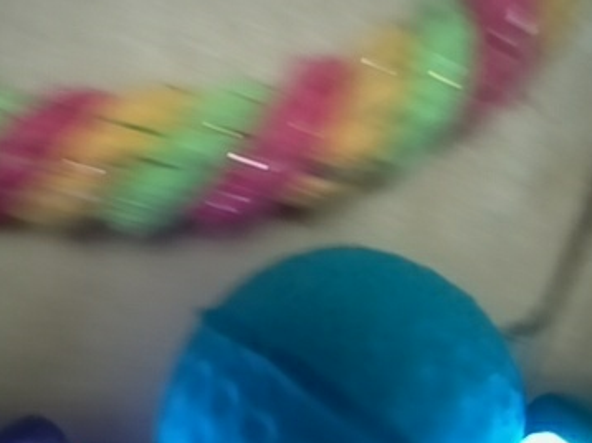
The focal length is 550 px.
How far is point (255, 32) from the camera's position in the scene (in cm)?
7.5

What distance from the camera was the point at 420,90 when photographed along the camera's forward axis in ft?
0.22

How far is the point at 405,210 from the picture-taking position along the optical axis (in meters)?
0.08

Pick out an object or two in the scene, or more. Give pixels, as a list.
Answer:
- rope (214, 149)
- ball (339, 430)

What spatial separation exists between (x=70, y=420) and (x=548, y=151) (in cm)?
7.7

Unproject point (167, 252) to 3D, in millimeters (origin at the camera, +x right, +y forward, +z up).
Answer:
(-18, 74, -4)

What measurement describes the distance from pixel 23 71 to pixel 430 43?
5.4 centimetres

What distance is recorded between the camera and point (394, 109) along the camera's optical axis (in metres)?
0.07

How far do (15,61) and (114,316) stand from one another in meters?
0.04

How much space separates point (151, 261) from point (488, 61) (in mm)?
51

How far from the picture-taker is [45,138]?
2.38 inches

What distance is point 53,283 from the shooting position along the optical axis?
0.240 feet

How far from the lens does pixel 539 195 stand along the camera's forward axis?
0.08 meters

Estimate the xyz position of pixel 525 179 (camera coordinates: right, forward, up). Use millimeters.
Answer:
(32, 78, 6)

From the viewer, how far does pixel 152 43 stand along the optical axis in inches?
2.93
